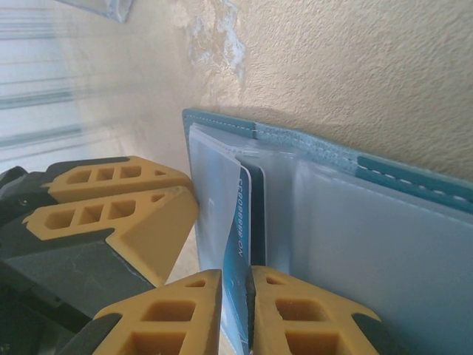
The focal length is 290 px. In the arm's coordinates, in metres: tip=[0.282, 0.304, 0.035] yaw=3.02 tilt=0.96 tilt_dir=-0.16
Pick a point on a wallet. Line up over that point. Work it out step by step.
Wallet: pixel (372, 228)
Spot straight below the gripper: (248, 274)
Error right in the picture ≈ 0.032 m
Error up in the picture ≈ 0.033 m
Picture right, in the arm's axes = (cos(yaw), sin(yaw)) = (cos(3.02), sin(3.02)) = (-0.993, 0.121)
Picture up, in the arm's axes = (-sin(yaw), cos(yaw)) = (-0.121, -0.993)
Move = error right · picture right + error up · picture up = 0.032 · (-0.993, 0.121) + 0.033 · (-0.121, -0.993) = (-0.036, -0.029) m
New position = tip + move = (0.282, 0.304) + (-0.036, -0.029) = (0.246, 0.275) m
Length of the move = √((-0.036)² + (-0.029)²) = 0.046 m
Already lined up (within 0.02 m)? 0.046 ≥ 0.02, so no
